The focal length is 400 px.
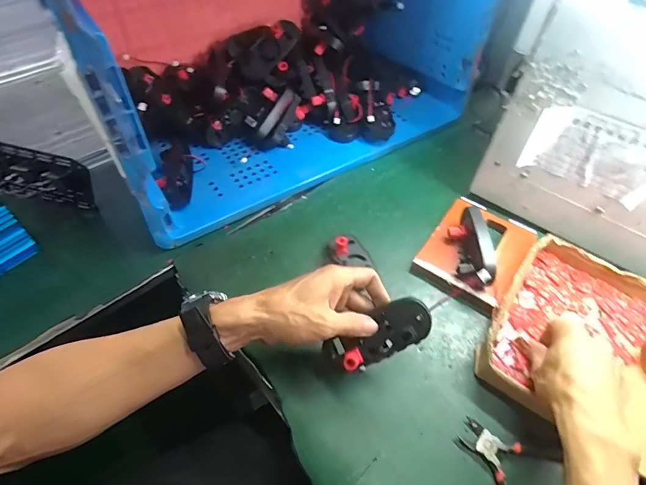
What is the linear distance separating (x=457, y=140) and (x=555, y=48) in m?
0.29

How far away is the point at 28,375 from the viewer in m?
0.35

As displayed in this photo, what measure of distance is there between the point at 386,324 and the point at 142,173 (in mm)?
320

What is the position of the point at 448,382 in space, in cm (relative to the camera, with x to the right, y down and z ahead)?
(14.1, 15.7, 45.0)

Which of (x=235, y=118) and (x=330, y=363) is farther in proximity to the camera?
(x=235, y=118)

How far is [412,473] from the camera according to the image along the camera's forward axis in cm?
39.0

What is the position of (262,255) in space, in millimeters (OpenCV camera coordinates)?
(-82, 17, 550)

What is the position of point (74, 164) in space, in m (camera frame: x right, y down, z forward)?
(-0.356, -0.112, 0.573)

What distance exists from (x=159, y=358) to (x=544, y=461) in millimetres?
380

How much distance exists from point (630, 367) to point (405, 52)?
593 mm

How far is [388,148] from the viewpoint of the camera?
0.69 meters

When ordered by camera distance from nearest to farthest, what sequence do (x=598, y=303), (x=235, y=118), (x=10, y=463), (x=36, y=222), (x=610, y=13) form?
(x=10, y=463) → (x=610, y=13) → (x=598, y=303) → (x=36, y=222) → (x=235, y=118)

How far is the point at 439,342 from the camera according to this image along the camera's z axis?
1.565ft

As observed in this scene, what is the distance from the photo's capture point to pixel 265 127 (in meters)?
0.66

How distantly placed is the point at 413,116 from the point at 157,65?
458 millimetres

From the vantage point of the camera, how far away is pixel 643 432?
0.42m

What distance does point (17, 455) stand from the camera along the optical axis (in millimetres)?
337

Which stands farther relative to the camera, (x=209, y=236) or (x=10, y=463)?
(x=209, y=236)

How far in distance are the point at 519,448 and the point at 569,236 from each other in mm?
309

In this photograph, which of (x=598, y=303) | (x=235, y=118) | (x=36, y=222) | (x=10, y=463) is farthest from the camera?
(x=235, y=118)

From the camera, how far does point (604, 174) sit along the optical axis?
1.581 feet

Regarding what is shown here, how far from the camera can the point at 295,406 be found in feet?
1.40

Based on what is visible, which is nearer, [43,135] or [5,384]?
[5,384]
